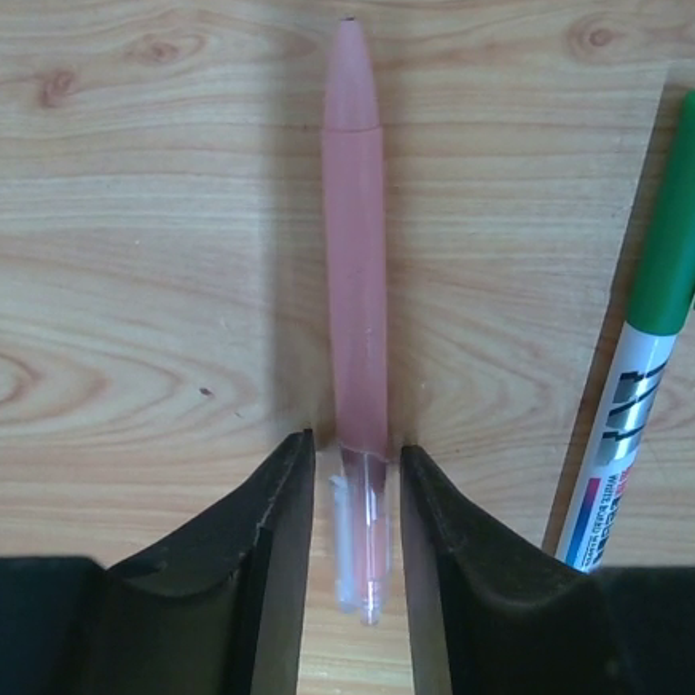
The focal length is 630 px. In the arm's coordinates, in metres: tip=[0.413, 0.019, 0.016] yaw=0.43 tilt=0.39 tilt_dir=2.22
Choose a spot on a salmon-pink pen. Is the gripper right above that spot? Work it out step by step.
Salmon-pink pen: at (353, 134)
Spot straight below the gripper: (354, 448)
Gap right in the image ≈ 0.000 m
Gap up in the image ≈ 0.072 m
Image right, in the arm's axes = (cos(yaw), sin(yaw)) = (cos(0.43), sin(0.43)) = (0.909, 0.417)
Image up, in the arm's axes = (-sin(yaw), cos(yaw)) = (-0.417, 0.909)
Move = gap right × image right + gap up × image up = 0.000 × (0.909, 0.417) + 0.072 × (-0.417, 0.909) = (-0.030, 0.065) m
Target = tip + move = (0.413, 0.019) + (-0.030, 0.065) = (0.383, 0.084) m
Length of the move = √((-0.030)² + 0.065²) = 0.072 m
Lined up (within 0.02 m)? 0.072 ≥ 0.02, so no
